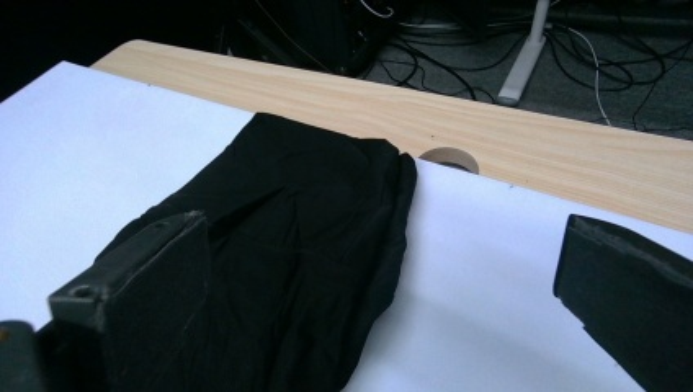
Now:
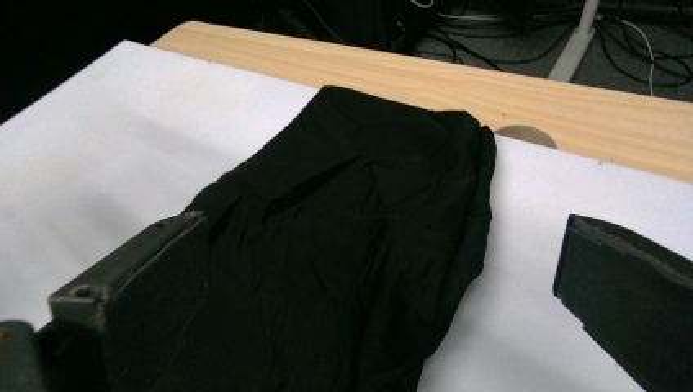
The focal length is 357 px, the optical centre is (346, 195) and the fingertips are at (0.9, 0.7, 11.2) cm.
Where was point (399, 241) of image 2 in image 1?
[310, 277]
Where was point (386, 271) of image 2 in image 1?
[295, 309]
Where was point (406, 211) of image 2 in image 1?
[320, 245]
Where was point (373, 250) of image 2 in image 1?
[287, 286]
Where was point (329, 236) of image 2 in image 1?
[250, 270]
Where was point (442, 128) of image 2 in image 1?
[363, 156]
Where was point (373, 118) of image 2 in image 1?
[301, 146]
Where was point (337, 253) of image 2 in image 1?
[256, 289]
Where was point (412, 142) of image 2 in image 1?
[336, 171]
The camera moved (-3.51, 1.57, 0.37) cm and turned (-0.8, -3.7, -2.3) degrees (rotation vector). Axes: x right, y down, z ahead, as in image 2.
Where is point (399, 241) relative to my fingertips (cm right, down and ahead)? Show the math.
Same point in image 1: (310, 277)
Lens distortion: small
Without the rotation = (310, 277) rotated by (0.8, 3.7, 2.3) degrees = (330, 270)
Parallax in x = 330 - 399 = -69 px
Pixels from centre = 330 - 346 = -16 px
Depth = (focal length * move right - pixels from centre * move ahead) / parallax = (357 * (-3.51) - (-16) * 0.37) / (-69) = (-1253.07 - (-5.92)) / (-69) = -1247.15 / (-69) = 18.1 cm
Right of the camera = (x - centre x) * depth / focal length = (399 - 346) * 18.1 / 357 = 2.7 cm
Down from the camera = (y - centre y) * depth / focal length = (241 - 195) * 18.1 / 357 = 2.3 cm
From the fingertips = (right, down, depth) - fingertips = (2.7, 2.3, 18.1) - (0.9, 0.7, 11.2) = (1.8, 1.6, 6.9) cm
Between the fingers? no
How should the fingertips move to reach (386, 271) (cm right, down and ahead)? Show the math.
Same point in image 1: (295, 309)
Lens distortion: small
Without the rotation = (295, 309) rotated by (0.8, 3.7, 2.3) degrees = (314, 301)
Parallax in x = 314 - 386 = -72 px
Pixels from centre = 314 - 346 = -32 px
Depth = (focal length * move right - pixels from centre * move ahead) / parallax = (357 * (-3.51) - (-32) * 0.37) / (-72) = (-1253.07 - (-11.84)) / (-72) = -1241.23 / (-72) = 17.2 cm
Right of the camera = (x - centre x) * depth / focal length = (386 - 346) * 17.2 / 357 = 1.9 cm
Down from the camera = (y - centre y) * depth / focal length = (271 - 195) * 17.2 / 357 = 3.7 cm
From the fingertips = (right, down, depth) - fingertips = (1.9, 3.7, 17.2) - (0.9, 0.7, 11.2) = (1.0, 3.0, 6.0) cm
Between the fingers? no
